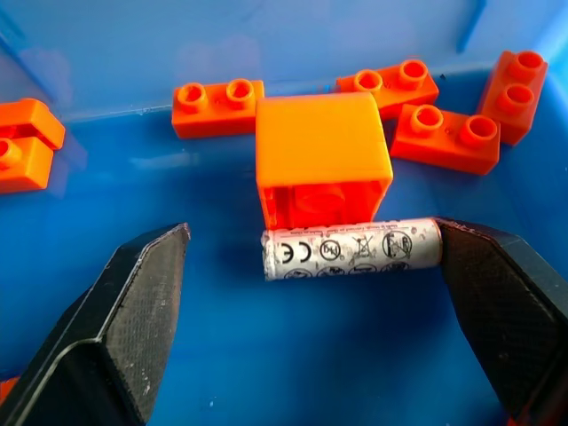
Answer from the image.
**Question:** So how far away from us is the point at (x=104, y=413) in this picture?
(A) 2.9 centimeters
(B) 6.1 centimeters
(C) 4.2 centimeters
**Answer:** (B)

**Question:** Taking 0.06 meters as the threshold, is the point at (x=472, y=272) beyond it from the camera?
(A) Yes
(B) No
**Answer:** (A)

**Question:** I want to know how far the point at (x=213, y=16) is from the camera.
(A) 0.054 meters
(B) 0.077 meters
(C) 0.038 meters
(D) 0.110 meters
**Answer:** (D)

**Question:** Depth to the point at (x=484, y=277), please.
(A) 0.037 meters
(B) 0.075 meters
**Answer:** (B)

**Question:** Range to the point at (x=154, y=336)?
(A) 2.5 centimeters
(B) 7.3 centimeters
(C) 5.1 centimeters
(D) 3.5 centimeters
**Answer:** (B)

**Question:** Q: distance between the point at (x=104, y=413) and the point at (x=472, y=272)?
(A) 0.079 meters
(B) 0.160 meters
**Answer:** (A)

